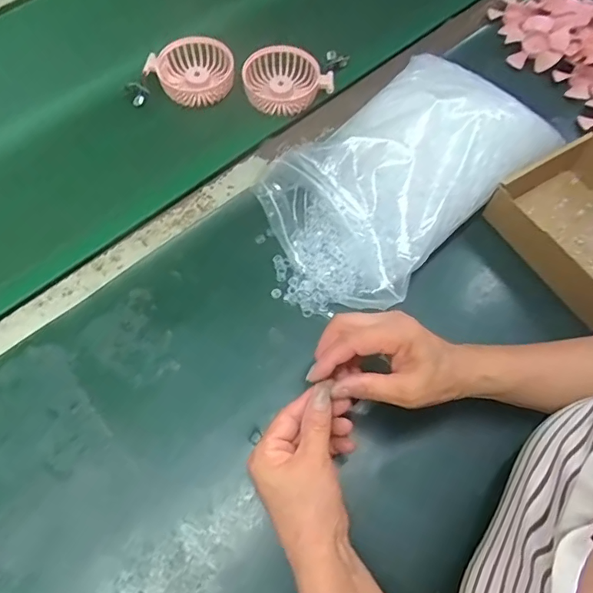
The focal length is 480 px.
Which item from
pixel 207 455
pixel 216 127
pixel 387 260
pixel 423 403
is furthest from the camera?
pixel 216 127

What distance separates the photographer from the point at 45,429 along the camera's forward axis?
0.404 m

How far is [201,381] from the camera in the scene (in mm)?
433

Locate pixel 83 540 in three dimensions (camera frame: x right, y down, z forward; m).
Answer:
(-0.165, 0.189, 0.373)

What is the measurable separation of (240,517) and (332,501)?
0.101 meters

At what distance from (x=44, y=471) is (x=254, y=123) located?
43.9cm

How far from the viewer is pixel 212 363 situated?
0.442m

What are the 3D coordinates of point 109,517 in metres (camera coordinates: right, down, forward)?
(-0.148, 0.174, 0.381)

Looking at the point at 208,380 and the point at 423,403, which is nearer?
the point at 423,403

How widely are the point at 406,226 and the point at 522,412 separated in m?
0.184

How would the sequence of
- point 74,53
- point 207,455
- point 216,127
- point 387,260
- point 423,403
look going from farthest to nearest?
1. point 74,53
2. point 216,127
3. point 387,260
4. point 207,455
5. point 423,403

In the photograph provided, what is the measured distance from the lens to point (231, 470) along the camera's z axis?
39.8cm

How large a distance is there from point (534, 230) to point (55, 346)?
17.82 inches

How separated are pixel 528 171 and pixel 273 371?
1.077ft

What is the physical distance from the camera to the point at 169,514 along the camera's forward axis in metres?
0.383

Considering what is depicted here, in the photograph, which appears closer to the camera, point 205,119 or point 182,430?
point 182,430

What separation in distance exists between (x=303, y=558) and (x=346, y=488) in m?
0.106

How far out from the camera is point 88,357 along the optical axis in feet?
1.422

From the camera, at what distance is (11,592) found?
35.8cm

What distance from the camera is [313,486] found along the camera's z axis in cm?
32.0

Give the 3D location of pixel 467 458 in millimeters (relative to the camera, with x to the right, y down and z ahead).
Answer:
(143, 136, 403)

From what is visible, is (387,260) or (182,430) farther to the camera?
(387,260)

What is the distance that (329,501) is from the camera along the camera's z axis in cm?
32.0
